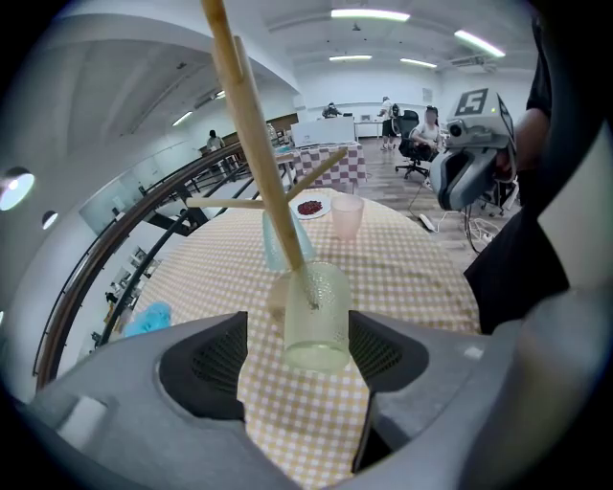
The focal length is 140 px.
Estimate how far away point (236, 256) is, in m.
0.40
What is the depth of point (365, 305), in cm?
24.6
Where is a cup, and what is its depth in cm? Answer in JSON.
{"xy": [343, 227], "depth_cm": 33.0}
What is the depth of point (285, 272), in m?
0.34
